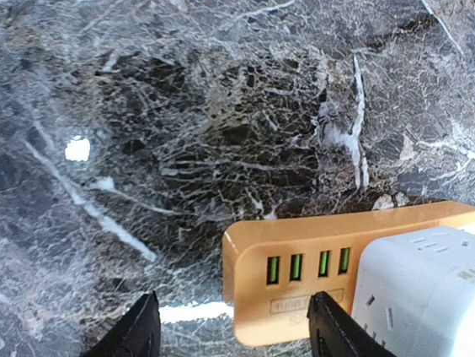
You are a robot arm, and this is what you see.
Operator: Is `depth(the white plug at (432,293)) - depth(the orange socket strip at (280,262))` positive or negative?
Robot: negative
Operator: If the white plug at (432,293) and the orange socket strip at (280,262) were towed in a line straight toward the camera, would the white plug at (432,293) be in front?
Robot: yes
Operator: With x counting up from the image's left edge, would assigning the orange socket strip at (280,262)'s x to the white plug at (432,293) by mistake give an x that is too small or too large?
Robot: too small
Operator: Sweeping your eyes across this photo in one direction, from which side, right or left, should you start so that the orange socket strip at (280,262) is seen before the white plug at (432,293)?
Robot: left
